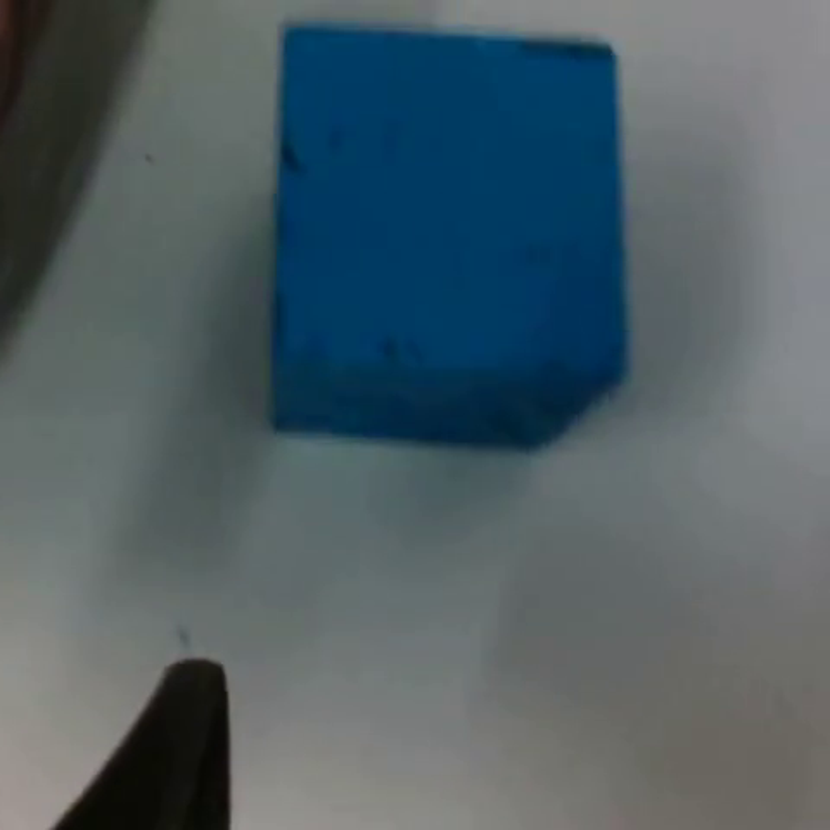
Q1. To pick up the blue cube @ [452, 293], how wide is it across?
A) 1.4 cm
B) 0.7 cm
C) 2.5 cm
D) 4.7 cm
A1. D

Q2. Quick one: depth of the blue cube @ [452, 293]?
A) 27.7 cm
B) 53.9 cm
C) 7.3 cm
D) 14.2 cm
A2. D

